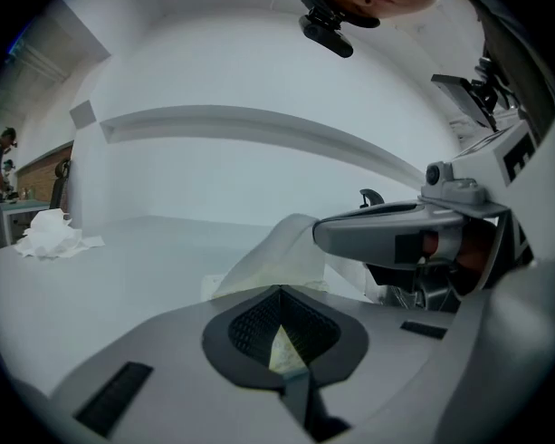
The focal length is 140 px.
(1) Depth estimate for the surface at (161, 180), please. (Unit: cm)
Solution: 78.8
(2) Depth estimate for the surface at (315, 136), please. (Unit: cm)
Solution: 92.3
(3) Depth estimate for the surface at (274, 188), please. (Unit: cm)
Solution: 93.7
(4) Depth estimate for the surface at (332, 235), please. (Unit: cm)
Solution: 9.8
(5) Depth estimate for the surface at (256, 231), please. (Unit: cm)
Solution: 76.7
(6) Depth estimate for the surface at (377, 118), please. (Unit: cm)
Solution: 84.1
